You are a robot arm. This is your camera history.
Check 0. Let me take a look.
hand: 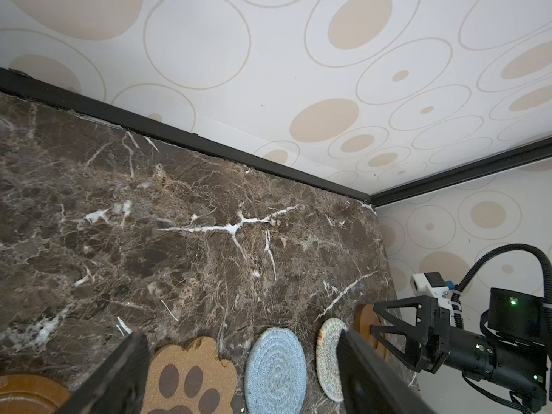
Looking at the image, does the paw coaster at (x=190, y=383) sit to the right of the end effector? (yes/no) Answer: No.
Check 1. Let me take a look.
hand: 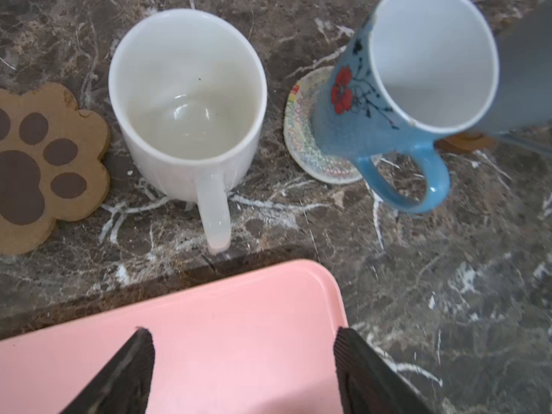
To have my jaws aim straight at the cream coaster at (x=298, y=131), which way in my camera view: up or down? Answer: Direction: up.
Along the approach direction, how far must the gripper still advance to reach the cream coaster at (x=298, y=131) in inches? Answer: That'd be 6.9 inches.
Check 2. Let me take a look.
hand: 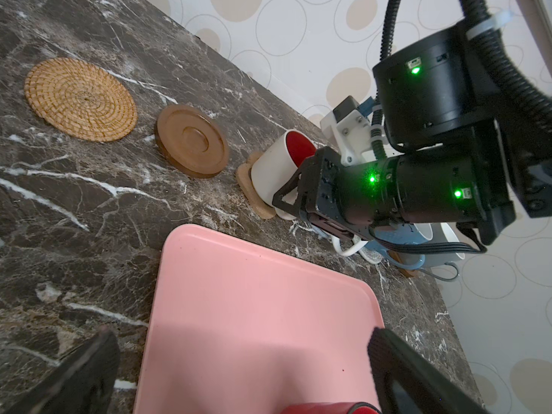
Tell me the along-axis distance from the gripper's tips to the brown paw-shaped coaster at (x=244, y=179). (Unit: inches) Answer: About 11.5 inches along the axis.
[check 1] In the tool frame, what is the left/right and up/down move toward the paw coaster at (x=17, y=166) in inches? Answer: Correction is 6.7 inches left and 0.9 inches up.
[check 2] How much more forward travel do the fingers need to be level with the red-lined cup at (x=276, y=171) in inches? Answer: About 10.3 inches, forward only.
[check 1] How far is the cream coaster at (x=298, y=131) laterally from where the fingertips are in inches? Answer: Looks like 2.1 inches right.
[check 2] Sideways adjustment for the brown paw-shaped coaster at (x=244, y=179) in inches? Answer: Looks like 0.2 inches right.
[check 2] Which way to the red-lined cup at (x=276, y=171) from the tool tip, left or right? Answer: Going by the photo, right.
